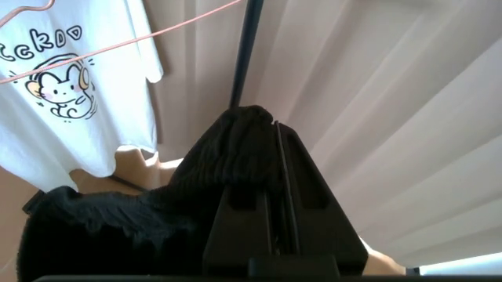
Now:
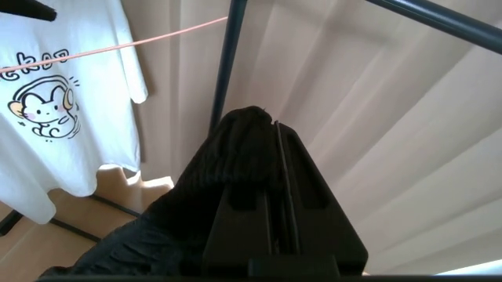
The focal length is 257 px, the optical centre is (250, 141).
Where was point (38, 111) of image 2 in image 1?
[55, 91]
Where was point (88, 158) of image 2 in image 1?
[106, 139]
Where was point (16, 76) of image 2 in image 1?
[31, 54]
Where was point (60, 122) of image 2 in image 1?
[76, 102]
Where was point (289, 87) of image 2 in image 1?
[311, 65]
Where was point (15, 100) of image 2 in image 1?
[32, 80]
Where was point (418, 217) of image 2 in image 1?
[445, 204]
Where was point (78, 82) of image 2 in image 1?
[93, 61]
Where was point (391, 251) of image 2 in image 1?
[413, 237]
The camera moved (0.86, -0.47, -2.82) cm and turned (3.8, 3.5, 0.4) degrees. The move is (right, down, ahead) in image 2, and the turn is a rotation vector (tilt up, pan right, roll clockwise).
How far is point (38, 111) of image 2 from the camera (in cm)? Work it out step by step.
Same point in image 1: (55, 91)
Lens distortion: small
Without the rotation = (55, 91) rotated by (-3.8, -3.5, -0.4) degrees = (31, 108)
Parallax in x = 31 − 38 = -7 px, too small to triangulate
Estimated depth ≈ 59.5 cm
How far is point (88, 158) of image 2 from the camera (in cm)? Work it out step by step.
Same point in image 1: (106, 139)
Lens distortion: small
Without the rotation = (106, 139) rotated by (-3.8, -3.5, -0.4) degrees = (84, 157)
Parallax in x = 84 − 88 = -4 px, too small to triangulate
Estimated depth ≈ 82.0 cm
